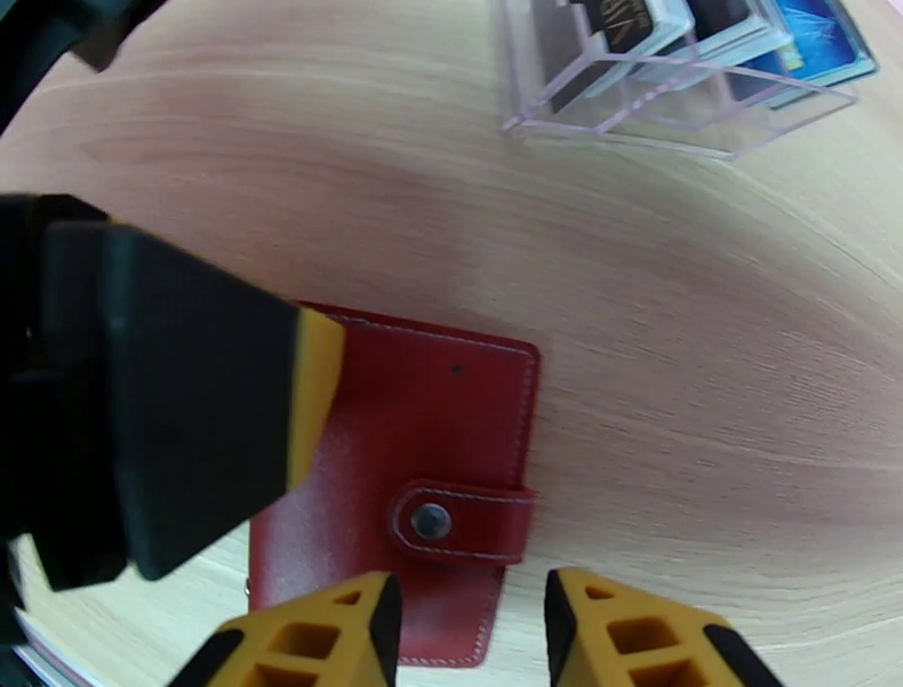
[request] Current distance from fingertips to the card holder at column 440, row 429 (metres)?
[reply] About 0.048 metres from the card holder at column 440, row 429.
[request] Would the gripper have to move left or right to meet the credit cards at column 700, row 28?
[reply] Right for the credit cards at column 700, row 28.
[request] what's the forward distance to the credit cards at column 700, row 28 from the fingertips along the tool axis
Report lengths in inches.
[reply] Estimated 3.1 inches.
